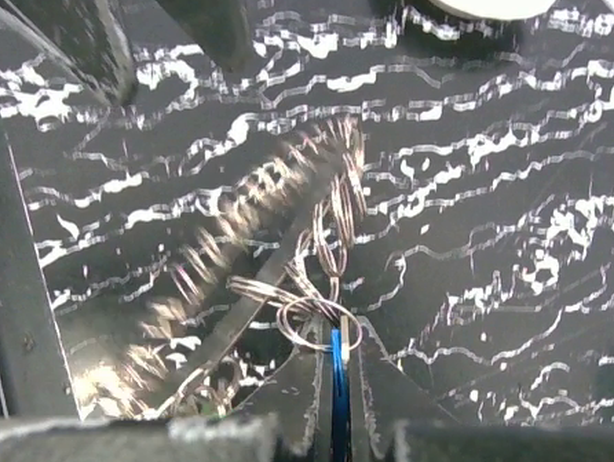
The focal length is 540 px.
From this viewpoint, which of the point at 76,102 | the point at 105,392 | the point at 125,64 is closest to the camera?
the point at 125,64

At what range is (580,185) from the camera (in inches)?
20.11

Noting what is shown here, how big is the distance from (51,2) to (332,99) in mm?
387

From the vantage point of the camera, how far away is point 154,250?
407mm

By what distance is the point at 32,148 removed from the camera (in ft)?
1.424

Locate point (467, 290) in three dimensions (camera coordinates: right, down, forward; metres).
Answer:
(0.131, 0.048, 0.432)

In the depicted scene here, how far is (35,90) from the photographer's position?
461 mm

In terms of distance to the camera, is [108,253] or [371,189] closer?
[108,253]

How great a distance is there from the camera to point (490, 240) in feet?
1.512

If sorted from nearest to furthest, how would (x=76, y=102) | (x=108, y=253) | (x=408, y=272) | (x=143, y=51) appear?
(x=108, y=253) < (x=408, y=272) < (x=76, y=102) < (x=143, y=51)

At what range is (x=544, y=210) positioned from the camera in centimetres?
48.8

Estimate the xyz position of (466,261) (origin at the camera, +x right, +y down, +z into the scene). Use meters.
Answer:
(0.134, 0.026, 0.446)

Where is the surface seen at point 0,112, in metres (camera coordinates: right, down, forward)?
(-0.241, -0.093, 0.446)

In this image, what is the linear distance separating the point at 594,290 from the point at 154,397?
369 mm

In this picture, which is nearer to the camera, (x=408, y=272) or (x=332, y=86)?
(x=408, y=272)

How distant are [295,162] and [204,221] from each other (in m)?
0.096

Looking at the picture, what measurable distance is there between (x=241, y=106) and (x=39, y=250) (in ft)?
0.668

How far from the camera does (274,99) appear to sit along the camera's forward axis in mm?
498

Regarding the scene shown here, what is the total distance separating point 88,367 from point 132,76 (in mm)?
270

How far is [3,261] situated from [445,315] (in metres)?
0.325

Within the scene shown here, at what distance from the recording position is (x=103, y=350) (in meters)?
0.366

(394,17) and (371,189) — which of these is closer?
(371,189)

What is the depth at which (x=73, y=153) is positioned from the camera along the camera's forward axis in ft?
1.434
